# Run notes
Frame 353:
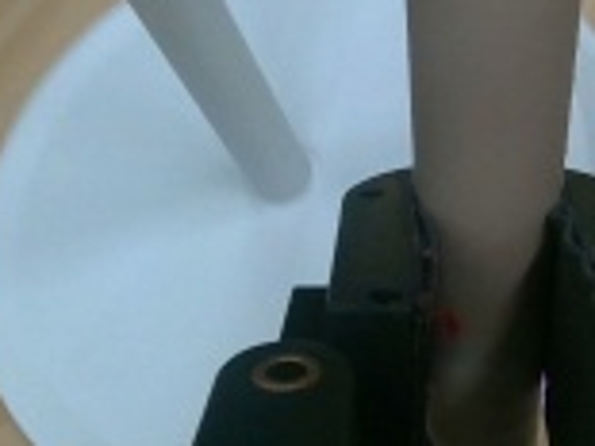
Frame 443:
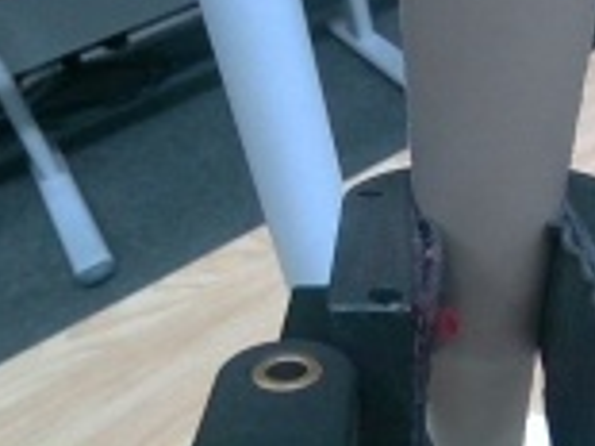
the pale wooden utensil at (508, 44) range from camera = 72 millimetres
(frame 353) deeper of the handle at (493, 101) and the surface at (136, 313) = The surface at (136, 313)
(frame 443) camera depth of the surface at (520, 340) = 96 millimetres
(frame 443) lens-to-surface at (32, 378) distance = 496 millimetres
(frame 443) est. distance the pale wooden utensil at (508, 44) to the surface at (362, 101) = 1774 millimetres
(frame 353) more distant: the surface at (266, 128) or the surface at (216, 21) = The surface at (266, 128)
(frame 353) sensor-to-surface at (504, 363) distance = 94 millimetres
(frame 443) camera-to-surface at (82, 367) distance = 493 millimetres
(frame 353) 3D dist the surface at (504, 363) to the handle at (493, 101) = 32 millimetres
